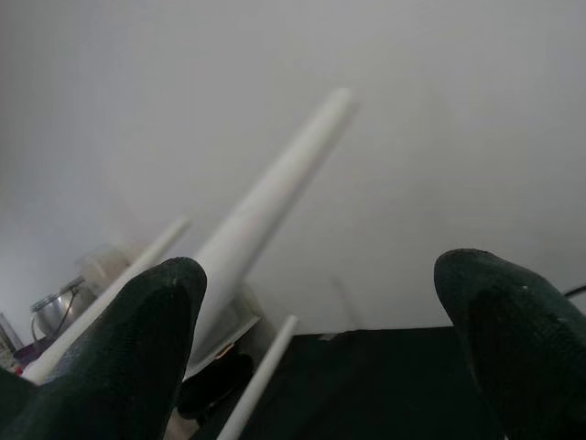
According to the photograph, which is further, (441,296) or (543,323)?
(441,296)

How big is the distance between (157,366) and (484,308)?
67 mm

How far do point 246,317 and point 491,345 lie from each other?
1.067m

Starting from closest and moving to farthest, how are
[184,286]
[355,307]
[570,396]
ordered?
[570,396] → [184,286] → [355,307]

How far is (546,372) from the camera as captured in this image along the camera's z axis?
0.206 ft

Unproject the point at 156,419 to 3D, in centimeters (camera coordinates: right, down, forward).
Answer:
(-2.6, 3.7, 6.9)

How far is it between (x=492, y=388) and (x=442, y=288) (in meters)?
0.027

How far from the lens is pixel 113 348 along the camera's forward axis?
0.207 feet

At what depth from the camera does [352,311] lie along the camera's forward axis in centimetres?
86.3

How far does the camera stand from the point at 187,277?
8.8 centimetres

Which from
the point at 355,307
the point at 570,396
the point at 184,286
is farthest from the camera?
the point at 355,307

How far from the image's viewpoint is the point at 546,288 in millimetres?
72

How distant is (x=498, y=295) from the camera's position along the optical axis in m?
0.075

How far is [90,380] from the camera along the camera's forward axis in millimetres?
58

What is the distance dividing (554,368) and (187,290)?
0.237ft

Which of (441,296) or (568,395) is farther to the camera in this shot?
(441,296)

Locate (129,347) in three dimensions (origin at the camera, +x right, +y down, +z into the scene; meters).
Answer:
(-0.029, 0.022, 0.065)

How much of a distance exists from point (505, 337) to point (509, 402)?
1.2cm

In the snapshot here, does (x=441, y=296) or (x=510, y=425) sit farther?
(x=441, y=296)

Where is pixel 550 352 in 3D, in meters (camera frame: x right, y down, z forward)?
(0.043, 0.022, 0.062)

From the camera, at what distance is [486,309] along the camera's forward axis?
0.078 metres

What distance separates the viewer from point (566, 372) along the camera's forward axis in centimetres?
6.0
